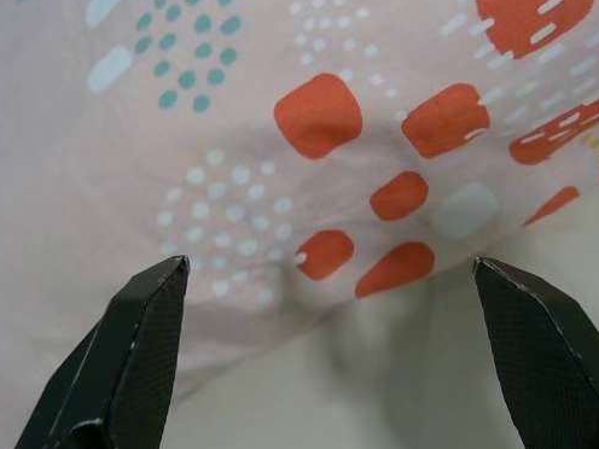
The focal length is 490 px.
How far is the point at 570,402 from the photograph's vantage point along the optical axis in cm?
7.6

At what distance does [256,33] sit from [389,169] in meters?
0.07

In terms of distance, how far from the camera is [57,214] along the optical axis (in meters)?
0.21

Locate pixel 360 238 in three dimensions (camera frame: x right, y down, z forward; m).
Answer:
(0.026, 0.006, 0.211)

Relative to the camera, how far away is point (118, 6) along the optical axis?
20.2 centimetres

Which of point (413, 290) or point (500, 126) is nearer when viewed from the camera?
point (500, 126)

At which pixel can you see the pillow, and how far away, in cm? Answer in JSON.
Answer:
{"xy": [306, 106], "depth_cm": 17.7}

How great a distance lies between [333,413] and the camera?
25.8cm

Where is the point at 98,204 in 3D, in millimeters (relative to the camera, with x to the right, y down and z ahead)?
(-83, -8, 201)

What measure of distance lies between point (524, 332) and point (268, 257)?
13.0 centimetres

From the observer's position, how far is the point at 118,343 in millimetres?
77

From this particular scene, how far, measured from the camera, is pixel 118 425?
0.07 meters

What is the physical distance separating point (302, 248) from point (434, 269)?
0.07 metres

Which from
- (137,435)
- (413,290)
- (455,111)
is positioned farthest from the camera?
(413,290)

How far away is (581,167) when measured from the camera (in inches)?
8.23

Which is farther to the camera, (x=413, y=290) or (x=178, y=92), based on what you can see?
(x=413, y=290)

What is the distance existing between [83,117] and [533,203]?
0.642 feet

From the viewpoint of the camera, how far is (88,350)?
76mm
